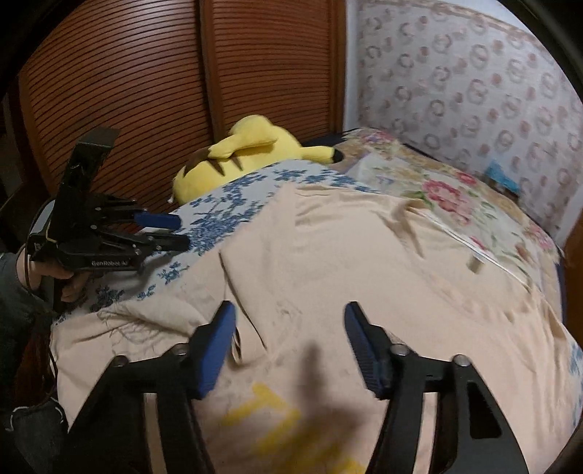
So how far is the spot at column 286, row 329 from the brown slatted wardrobe doors @ column 153, row 91?
79.6 cm
What is the distance between the spot at column 356, row 176 and the spot at column 388, row 177, measured point to point?
16.3 cm
What's the 3D distance the spot at column 378, row 412 to the spot at column 235, row 384?
10.0 cm
Distance of the spot at column 425, row 123 relative to the spot at column 256, row 209?
186.6 cm
hey which is further back, the spot at column 286, row 329 or the brown slatted wardrobe doors @ column 153, row 91
the brown slatted wardrobe doors @ column 153, row 91
